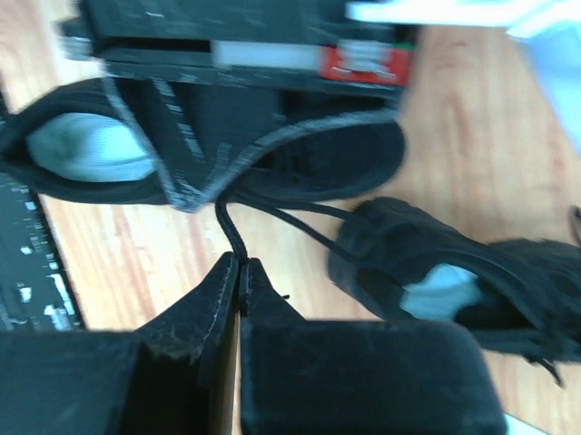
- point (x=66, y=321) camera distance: 14.0 inches.
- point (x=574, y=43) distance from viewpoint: 3.3 inches.
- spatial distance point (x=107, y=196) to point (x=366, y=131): 7.2 inches.
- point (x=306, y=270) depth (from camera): 14.1 inches.
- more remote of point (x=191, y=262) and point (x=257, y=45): Point (x=191, y=262).
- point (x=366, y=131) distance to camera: 10.2 inches.
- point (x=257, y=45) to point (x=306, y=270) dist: 11.0 inches.
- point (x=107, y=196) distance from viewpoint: 10.4 inches.
